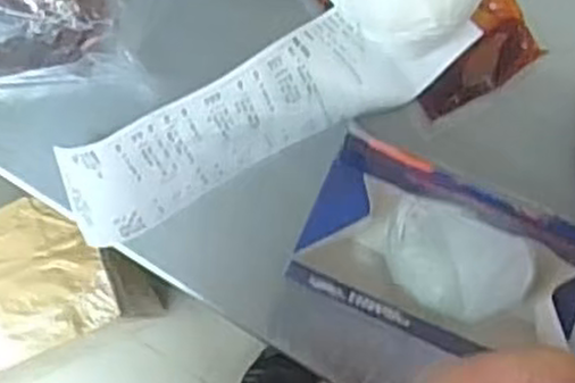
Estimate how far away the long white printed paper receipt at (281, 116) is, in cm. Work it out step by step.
Endpoints: (72, 218), (471, 22)
True span ~ 28.0 cm
Span in the image = sqrt((471 - 72)**2 + (218 - 22)**2) = 445 px
Focal length ~ 840 px
Distance = focal length * true span / span in the image = 840 * 28.0 / 445 = 52.9 cm
